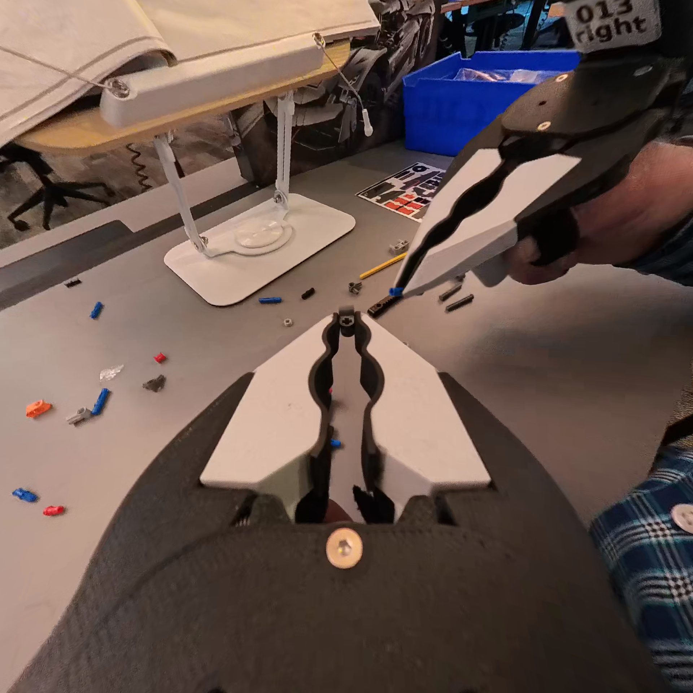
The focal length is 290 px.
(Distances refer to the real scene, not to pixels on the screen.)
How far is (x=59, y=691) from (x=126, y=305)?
38.1 centimetres

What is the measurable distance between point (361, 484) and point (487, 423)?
0.463ft

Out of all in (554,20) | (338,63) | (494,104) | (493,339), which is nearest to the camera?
(493,339)

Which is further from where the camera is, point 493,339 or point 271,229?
point 271,229

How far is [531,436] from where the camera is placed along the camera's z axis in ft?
0.67

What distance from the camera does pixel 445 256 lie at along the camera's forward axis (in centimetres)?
15.7

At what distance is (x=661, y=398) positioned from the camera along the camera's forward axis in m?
0.21

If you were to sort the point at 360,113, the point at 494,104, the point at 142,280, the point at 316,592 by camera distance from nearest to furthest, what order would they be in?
the point at 316,592 < the point at 142,280 < the point at 494,104 < the point at 360,113

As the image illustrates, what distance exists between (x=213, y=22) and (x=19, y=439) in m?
0.38

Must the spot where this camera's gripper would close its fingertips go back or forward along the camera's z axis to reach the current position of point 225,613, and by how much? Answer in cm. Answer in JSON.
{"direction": "back", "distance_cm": 10.9}

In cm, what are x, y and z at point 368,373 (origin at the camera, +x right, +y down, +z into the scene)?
(0.8, 1.0, 10.3)

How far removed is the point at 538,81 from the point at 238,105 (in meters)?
0.56

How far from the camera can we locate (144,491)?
0.06 metres

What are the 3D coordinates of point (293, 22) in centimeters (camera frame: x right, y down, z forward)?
(-4.9, -30.5, 27.3)

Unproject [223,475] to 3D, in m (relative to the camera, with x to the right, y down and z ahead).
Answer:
(-0.027, 0.029, 0.064)

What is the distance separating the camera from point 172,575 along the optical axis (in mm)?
46

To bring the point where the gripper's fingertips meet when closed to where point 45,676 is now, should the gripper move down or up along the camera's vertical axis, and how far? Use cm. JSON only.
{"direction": "down", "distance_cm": 6.1}

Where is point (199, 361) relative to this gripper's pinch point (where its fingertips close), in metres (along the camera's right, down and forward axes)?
(-0.139, 0.029, 0.123)

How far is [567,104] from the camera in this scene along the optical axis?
155 mm

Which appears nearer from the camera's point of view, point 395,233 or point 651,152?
point 651,152

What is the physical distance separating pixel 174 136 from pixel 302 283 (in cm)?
393.5

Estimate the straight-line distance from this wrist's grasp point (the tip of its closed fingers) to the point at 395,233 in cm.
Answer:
26.9

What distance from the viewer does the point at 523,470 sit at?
2.57 inches

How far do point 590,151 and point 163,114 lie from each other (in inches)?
11.09

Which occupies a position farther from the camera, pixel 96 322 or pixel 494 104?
pixel 494 104

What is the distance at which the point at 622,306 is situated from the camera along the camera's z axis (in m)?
0.27

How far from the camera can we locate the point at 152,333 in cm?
30.3
